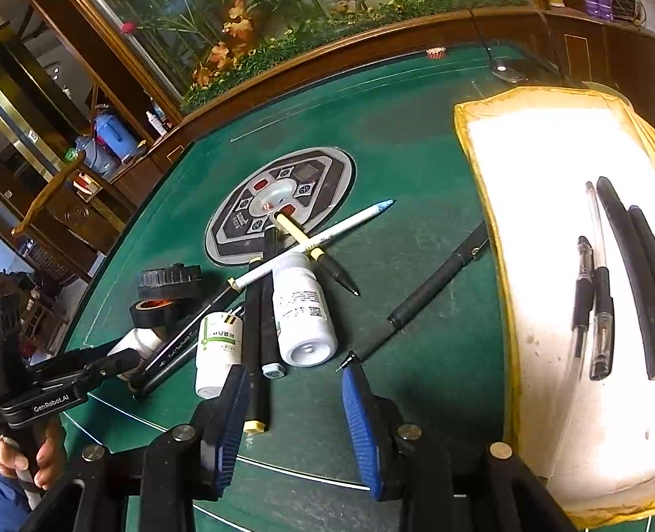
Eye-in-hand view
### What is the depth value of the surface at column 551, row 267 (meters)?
0.154 meters

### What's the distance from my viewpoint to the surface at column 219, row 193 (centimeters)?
42.7 centimeters

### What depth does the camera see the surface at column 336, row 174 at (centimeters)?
31.8 centimeters

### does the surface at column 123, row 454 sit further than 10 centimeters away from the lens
No

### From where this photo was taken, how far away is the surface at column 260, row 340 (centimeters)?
20.6 centimeters

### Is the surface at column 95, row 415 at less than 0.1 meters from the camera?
No

